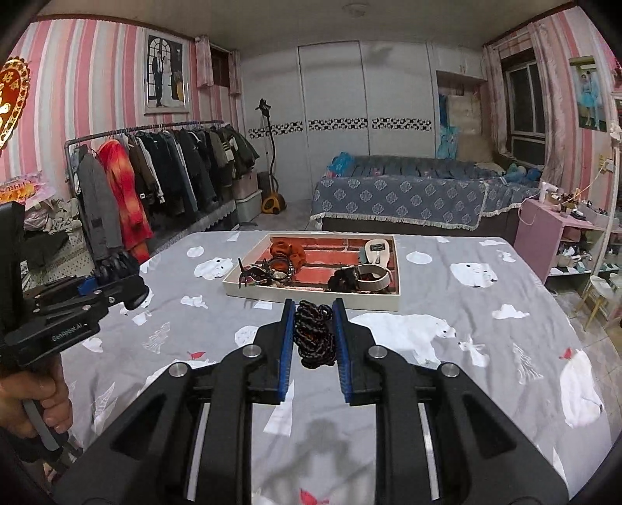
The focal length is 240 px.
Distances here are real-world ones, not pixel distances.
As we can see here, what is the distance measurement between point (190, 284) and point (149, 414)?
512 mm

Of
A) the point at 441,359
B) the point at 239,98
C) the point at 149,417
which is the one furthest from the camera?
the point at 239,98

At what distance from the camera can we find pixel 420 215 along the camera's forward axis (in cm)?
154.6

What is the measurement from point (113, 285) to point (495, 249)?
720 millimetres

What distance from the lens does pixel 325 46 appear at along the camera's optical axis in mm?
2621

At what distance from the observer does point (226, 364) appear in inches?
2.69

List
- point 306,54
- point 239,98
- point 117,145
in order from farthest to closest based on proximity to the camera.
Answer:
1. point 239,98
2. point 306,54
3. point 117,145

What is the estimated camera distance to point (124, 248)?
1188 mm

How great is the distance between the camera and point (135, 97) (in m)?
1.423

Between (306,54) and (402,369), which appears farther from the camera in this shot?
(306,54)

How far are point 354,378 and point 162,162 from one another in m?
1.890

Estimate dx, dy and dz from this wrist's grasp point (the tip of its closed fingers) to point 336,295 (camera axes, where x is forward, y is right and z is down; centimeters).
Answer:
(25.5, 4.0, 4.1)

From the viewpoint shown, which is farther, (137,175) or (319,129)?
(319,129)

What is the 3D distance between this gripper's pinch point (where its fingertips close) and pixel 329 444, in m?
0.179

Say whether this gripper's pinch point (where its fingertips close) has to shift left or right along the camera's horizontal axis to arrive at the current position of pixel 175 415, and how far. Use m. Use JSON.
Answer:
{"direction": "left", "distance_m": 0.037}

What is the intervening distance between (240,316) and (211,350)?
0.089 meters

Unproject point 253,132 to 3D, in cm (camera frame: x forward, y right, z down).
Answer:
(346.5, -91.7, -183.7)

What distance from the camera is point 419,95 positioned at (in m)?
2.698

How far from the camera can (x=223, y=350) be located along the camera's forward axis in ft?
1.064

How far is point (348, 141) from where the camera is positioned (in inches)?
129.00

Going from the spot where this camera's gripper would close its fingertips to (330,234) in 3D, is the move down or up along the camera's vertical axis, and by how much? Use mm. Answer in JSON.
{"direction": "up", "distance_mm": 69}

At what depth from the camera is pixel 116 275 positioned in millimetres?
151

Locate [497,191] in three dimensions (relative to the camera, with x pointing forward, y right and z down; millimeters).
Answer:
(1333, 1371, -411)

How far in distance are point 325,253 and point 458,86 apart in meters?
3.947

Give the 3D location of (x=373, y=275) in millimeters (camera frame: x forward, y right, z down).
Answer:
(437, 117, 53)

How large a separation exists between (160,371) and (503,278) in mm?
652

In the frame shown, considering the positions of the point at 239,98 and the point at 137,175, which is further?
the point at 239,98
